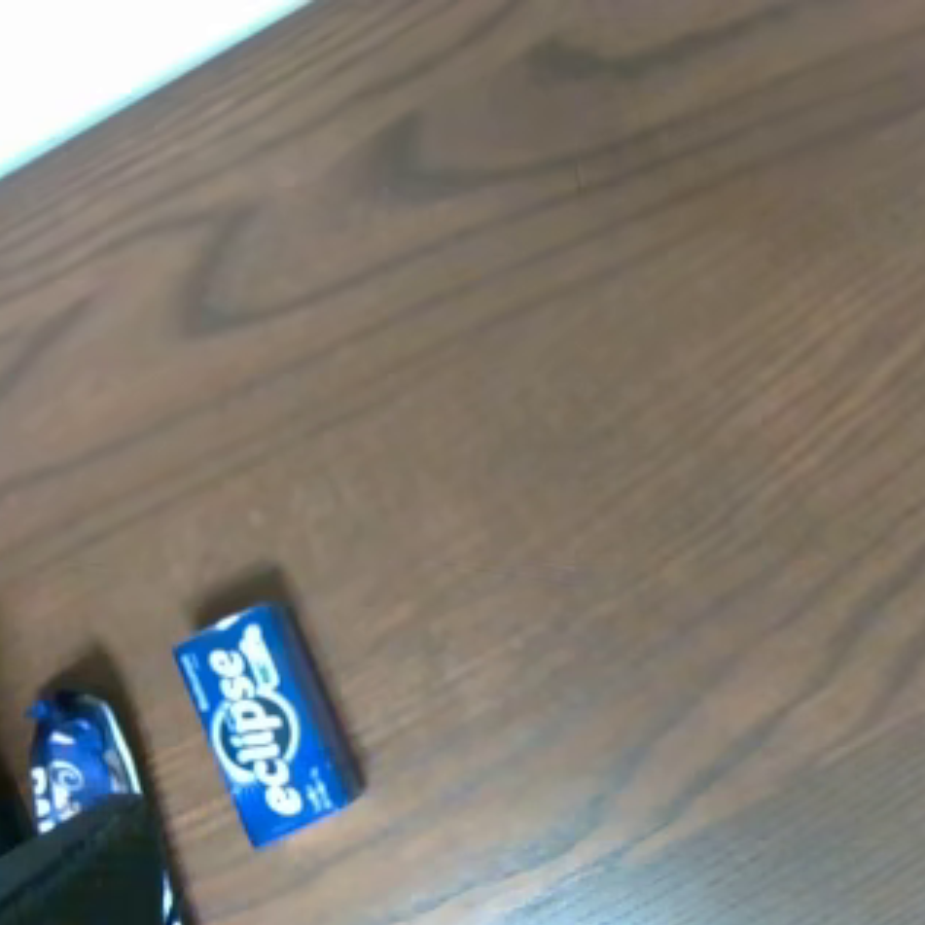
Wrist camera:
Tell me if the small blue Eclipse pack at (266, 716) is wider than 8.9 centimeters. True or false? False
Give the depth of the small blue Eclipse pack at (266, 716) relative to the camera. 32.9 centimeters
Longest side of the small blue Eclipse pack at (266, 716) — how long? 7.6 centimeters
